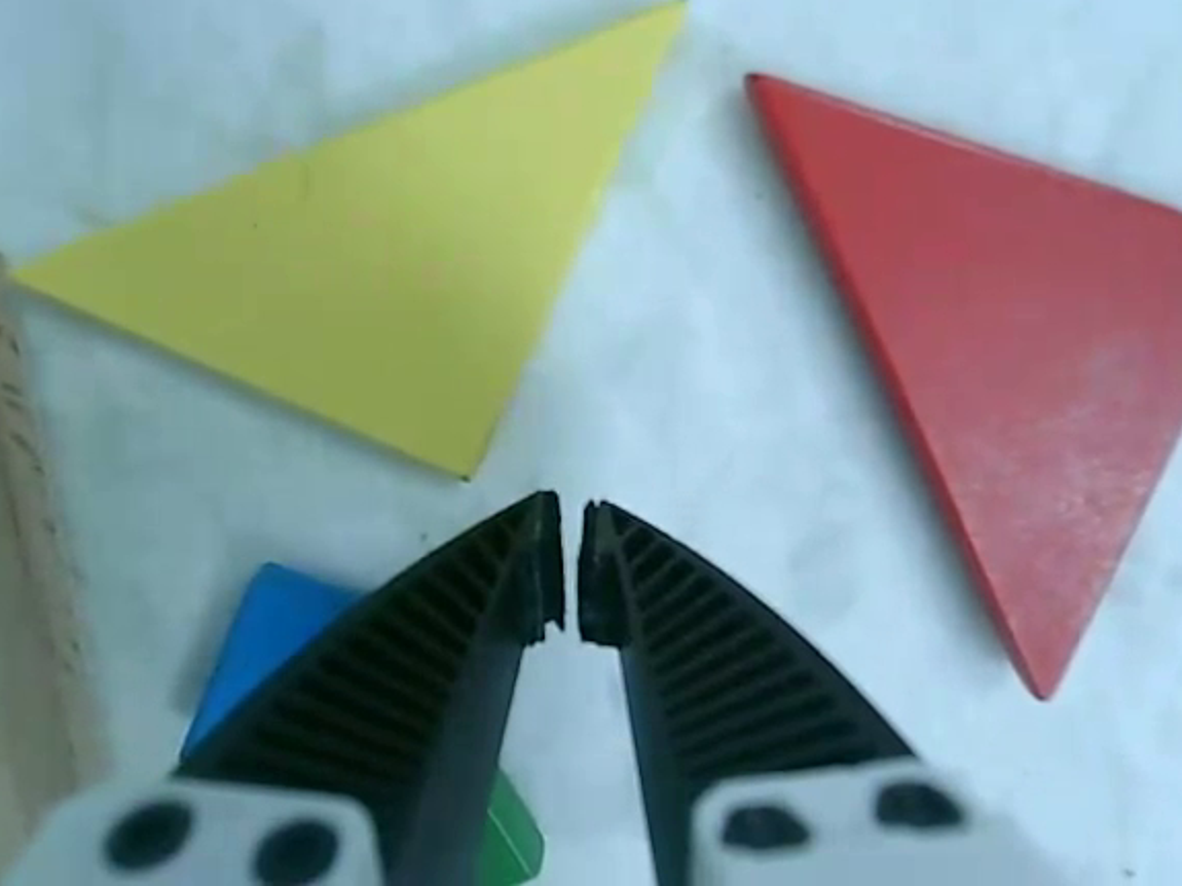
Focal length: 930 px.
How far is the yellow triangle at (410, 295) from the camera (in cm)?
13.0
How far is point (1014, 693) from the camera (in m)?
0.142
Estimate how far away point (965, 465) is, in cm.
12.7
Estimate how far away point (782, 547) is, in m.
0.139
